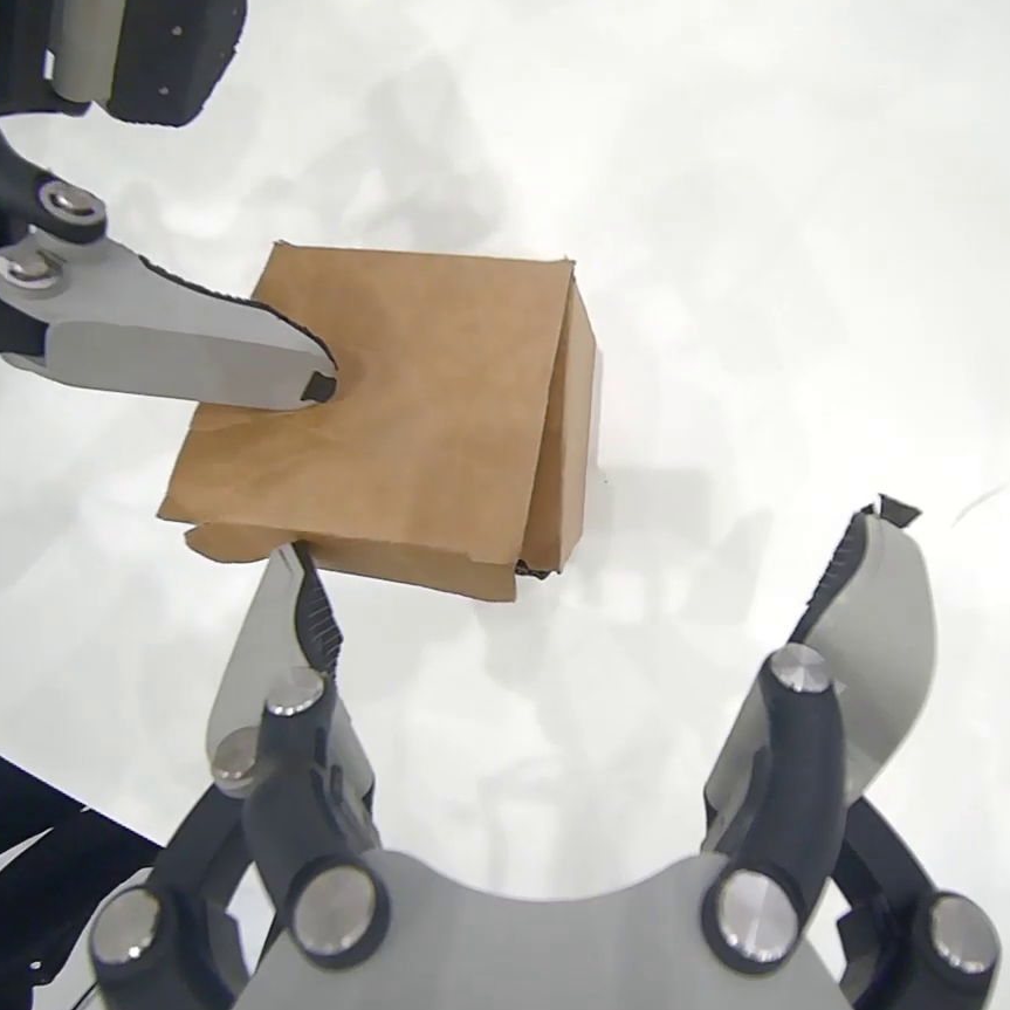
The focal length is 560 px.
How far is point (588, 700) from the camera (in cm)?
24.1
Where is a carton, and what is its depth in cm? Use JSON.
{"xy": [403, 426], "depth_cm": 12.3}
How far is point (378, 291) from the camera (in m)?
0.135
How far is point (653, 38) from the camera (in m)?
0.197
